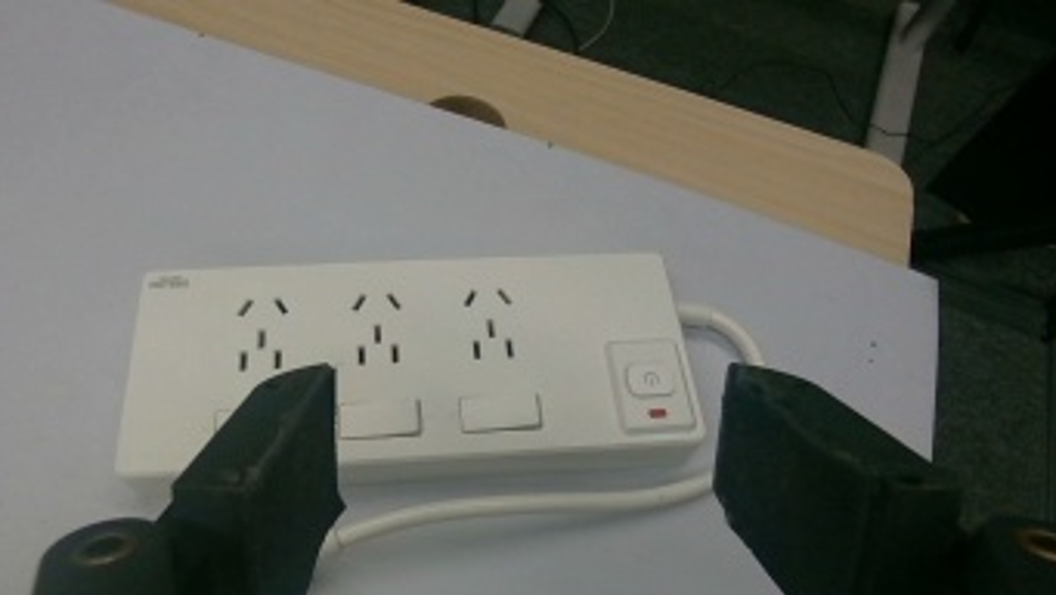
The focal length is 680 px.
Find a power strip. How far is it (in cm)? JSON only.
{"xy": [509, 364], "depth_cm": 25.7}
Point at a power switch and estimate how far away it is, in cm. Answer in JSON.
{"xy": [658, 407], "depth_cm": 25.1}
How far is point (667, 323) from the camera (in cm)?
26.8
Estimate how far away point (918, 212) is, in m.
1.113
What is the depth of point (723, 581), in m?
0.250
